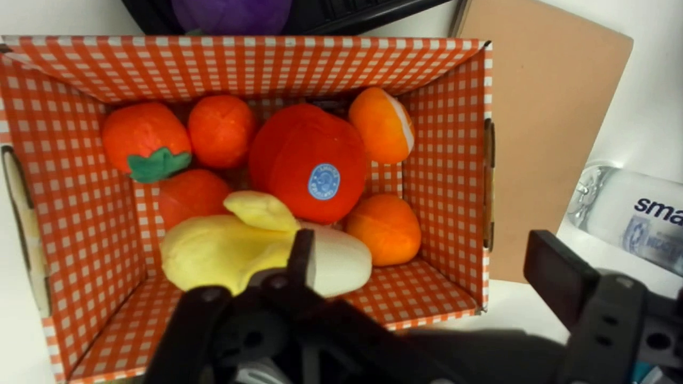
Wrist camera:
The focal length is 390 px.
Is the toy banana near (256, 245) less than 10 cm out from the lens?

No.

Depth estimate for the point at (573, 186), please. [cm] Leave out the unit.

38.4

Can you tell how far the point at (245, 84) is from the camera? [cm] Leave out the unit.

25.4

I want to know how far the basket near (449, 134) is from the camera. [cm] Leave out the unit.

27.2

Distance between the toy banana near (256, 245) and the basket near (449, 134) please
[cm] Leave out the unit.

15.0

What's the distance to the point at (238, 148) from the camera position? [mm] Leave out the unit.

257

